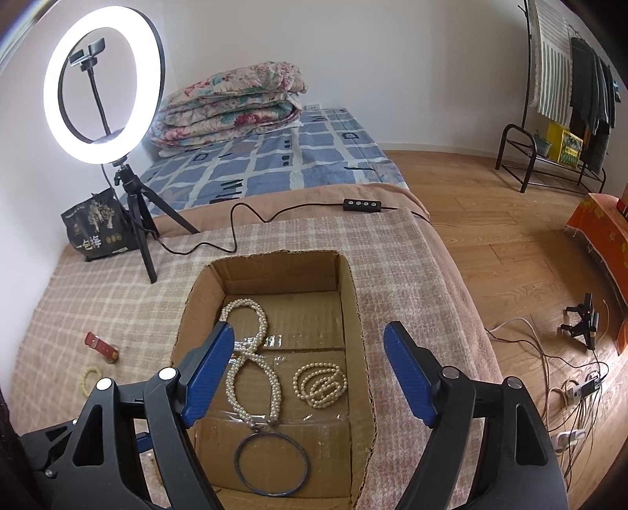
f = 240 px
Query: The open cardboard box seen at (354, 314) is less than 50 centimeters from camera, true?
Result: yes
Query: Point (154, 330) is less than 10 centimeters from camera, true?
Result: no
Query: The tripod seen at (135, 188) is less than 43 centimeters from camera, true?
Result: yes
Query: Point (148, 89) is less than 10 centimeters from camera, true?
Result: no
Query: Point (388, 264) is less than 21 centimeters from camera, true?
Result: no
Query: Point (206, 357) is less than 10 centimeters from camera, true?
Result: yes
